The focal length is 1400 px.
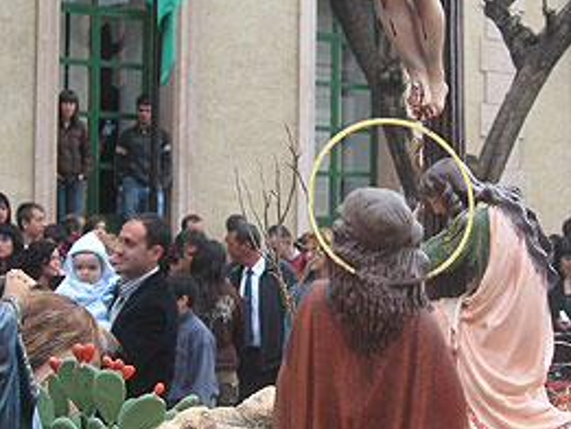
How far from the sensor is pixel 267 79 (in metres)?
14.8

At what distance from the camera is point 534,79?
1196cm

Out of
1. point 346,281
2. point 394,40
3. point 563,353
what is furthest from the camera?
point 563,353

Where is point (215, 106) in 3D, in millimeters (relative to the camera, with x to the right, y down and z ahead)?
(-721, -1117, 14410)

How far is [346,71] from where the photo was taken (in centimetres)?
1616

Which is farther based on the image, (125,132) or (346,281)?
(125,132)

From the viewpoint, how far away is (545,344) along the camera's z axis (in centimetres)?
489

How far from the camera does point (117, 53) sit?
14115 mm

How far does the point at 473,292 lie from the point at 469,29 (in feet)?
39.9

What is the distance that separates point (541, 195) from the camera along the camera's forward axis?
17.9m

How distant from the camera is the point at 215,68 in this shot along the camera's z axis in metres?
14.4

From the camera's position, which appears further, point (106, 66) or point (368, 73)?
point (106, 66)

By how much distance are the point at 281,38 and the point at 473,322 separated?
1029 centimetres

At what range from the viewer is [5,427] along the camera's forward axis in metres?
4.26

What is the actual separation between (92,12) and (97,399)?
850 cm

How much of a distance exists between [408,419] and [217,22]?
11.6 metres

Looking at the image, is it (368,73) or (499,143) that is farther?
(499,143)

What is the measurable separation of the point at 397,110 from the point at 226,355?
2551mm

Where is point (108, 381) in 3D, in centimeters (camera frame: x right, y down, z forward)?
(-75, 70, 595)

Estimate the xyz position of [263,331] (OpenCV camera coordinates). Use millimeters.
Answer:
(-132, 707, 8515)

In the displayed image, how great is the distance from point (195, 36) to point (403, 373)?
11.3 metres

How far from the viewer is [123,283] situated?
23.1 ft

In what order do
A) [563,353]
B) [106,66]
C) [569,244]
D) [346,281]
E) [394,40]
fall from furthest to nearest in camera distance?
1. [106,66]
2. [569,244]
3. [563,353]
4. [394,40]
5. [346,281]
